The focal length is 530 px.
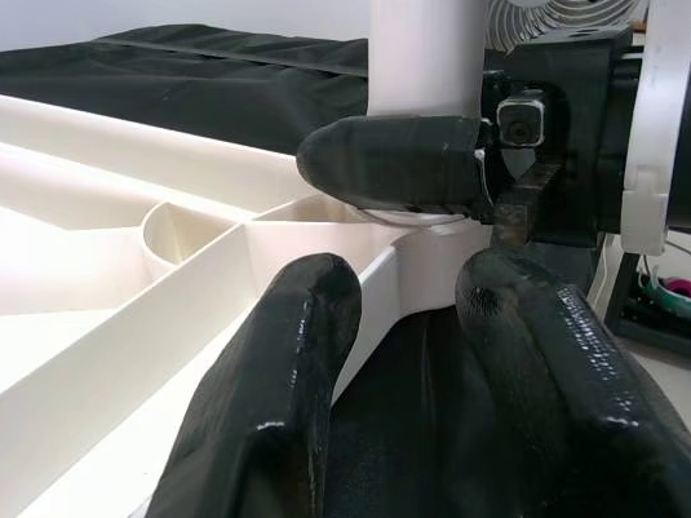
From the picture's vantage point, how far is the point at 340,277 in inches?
3.66

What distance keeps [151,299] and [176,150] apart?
0.346ft

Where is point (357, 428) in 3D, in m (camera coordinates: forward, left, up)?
(0.144, -0.003, -0.046)

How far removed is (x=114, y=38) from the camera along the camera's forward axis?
0.559 metres

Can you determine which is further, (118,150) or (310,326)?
(118,150)

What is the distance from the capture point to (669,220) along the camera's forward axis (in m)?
0.124

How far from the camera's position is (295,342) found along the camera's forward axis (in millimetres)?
67

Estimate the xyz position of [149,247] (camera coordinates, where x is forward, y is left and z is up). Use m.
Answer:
(0.171, 0.063, 0.004)

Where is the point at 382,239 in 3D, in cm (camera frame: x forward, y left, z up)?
(15.6, -1.1, 0.6)

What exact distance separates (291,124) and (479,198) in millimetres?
214

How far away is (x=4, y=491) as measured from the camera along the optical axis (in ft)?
0.346

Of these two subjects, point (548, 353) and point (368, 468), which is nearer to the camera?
point (548, 353)

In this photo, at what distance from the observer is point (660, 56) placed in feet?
0.362

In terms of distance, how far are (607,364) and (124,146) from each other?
0.732 feet

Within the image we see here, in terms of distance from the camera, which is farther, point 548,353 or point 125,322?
point 125,322

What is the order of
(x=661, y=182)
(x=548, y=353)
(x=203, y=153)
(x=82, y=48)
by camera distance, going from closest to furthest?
(x=548, y=353)
(x=661, y=182)
(x=203, y=153)
(x=82, y=48)

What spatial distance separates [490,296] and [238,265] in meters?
0.095

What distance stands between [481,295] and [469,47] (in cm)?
8.8

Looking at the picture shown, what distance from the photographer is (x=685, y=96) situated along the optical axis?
4.37 inches

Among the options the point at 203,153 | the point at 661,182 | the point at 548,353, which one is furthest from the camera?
the point at 203,153

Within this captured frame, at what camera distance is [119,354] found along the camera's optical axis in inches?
4.88

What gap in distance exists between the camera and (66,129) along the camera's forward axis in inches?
9.79
